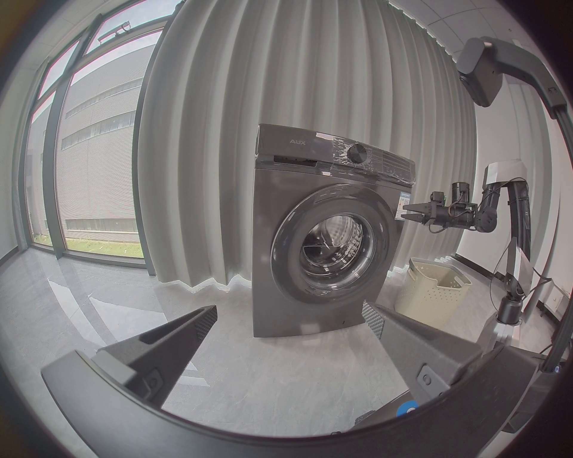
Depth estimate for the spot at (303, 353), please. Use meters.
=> 0.566 m.
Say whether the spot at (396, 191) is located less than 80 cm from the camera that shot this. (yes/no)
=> Yes.
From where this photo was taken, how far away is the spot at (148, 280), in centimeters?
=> 85.0 cm.
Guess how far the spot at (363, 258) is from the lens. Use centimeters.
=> 58.0 cm.
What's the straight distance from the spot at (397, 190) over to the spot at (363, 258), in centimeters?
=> 29.5 cm.
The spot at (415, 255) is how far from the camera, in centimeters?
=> 126.1 cm.
